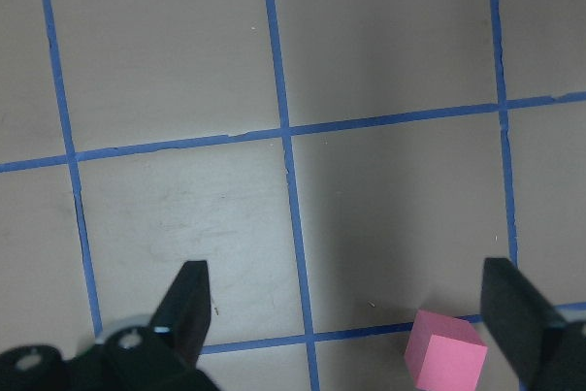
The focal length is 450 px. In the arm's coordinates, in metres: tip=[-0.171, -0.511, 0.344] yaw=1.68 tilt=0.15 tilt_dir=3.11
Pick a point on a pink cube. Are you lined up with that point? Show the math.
Pink cube: at (445, 351)
Going straight down, the gripper lands at: (324, 174)
Error right in the picture ≈ 0.117 m
Error up in the picture ≈ -0.174 m
Picture right, in the arm's axes = (cos(yaw), sin(yaw)) = (cos(1.68), sin(1.68)) = (-0.109, 0.994)
Picture up, in the arm's axes = (-sin(yaw), cos(yaw)) = (-0.994, -0.109)
Move = error right × picture right + error up × picture up = 0.117 × (-0.109, 0.994) + (-0.174) × (-0.994, -0.109) = (0.160, 0.135) m
Goal = tip + move = (-0.171, -0.511) + (0.160, 0.135) = (-0.011, -0.376) m
Distance to move = √(0.160² + 0.135²) = 0.209 m
Lined up (within 0.02 m)? 0.209 ≥ 0.02, so no
